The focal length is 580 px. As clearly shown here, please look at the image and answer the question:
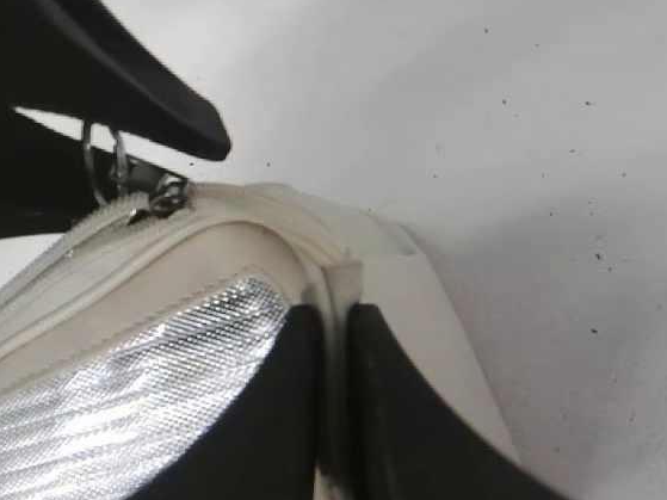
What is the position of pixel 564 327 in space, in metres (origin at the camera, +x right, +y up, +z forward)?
(0.087, -0.029, 0.220)

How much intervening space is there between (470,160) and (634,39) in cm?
7.1

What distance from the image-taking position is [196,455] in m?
0.072

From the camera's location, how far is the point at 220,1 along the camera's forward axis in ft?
0.846

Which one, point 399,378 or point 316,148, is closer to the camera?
point 399,378

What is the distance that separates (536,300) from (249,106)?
143 millimetres

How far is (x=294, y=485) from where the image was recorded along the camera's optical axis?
0.065 m

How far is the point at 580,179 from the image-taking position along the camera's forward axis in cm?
21.7

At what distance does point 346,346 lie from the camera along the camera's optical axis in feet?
0.355

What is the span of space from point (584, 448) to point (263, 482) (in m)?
0.191

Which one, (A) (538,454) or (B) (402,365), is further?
(A) (538,454)

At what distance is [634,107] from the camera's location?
0.211 m

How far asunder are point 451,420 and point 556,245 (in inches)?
6.24

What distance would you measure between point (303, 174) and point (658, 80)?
5.44 inches

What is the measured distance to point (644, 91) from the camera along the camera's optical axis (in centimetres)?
21.0

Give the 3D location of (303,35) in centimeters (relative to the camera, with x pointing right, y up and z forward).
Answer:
(-1.3, 9.1, 24.7)

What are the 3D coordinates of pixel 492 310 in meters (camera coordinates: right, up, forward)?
(0.062, -0.024, 0.227)

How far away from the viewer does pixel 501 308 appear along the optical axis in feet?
0.743

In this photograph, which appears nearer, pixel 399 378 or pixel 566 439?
pixel 399 378

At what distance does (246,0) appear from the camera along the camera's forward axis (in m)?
0.254
